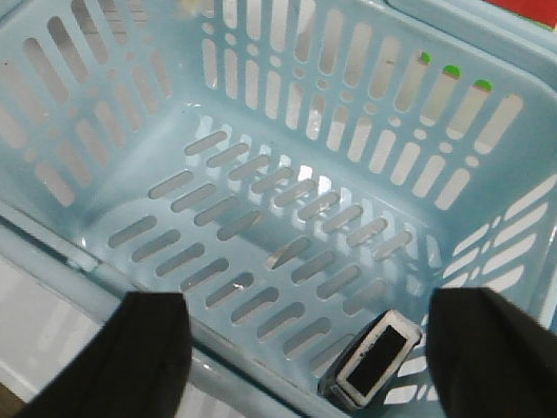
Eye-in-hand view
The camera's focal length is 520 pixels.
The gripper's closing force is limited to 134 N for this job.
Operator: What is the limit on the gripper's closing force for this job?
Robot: The closing force is limited to 134 N.
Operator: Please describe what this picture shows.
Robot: The picture shows the inside of a light blue slotted plastic basket holding a small black and white object, with two dark, blurred gripper fingers at the lower edge.
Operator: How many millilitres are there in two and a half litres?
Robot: 2,500 millilitres
Operator: Looking at this photo, what's the depth of the point at (376, 360), in centimetres? Digits only.
Robot: 29.7
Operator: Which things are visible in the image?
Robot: A slotted plastic basket, a small black and white object and two dark gripper fingers are visible.
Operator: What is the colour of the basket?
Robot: Light blue
Operator: How far is it from the point at (376, 360) over to the point at (58, 309), in centimetres? Digits only.
Robot: 22.8
